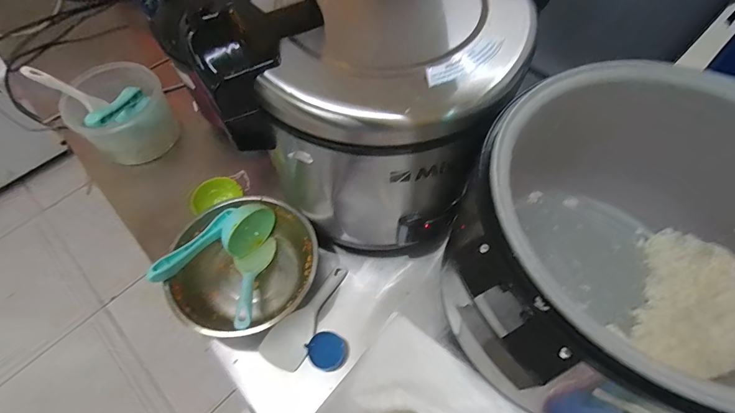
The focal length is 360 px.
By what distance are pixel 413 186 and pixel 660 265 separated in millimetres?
363

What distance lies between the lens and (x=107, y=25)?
3.380ft

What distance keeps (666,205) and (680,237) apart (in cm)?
4.9

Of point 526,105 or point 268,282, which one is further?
point 268,282

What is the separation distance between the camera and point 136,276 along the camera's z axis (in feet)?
4.838

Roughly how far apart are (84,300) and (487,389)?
1.694 m

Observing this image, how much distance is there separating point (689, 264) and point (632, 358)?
1.064ft

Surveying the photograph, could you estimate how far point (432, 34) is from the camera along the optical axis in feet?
2.249

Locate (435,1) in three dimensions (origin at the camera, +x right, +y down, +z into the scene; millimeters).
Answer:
(121, -365, 643)

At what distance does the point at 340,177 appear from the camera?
0.610m

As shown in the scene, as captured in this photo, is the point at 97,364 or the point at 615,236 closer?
the point at 615,236

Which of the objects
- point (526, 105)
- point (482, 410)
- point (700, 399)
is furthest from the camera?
point (482, 410)

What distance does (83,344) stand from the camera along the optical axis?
55.74 inches

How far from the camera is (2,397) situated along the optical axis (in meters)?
1.300

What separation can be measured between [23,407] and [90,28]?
1.353m

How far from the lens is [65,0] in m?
1.031

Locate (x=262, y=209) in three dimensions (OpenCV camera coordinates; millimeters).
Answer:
(-181, 6, 625)

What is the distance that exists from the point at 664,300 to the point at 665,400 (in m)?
0.271

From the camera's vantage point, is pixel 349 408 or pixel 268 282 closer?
pixel 349 408

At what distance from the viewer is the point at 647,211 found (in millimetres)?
550

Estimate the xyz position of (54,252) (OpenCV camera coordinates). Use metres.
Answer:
(-1.404, 0.205, 1.620)

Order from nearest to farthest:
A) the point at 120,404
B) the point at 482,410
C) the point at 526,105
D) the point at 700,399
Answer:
the point at 700,399
the point at 526,105
the point at 482,410
the point at 120,404

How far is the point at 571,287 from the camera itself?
499 millimetres
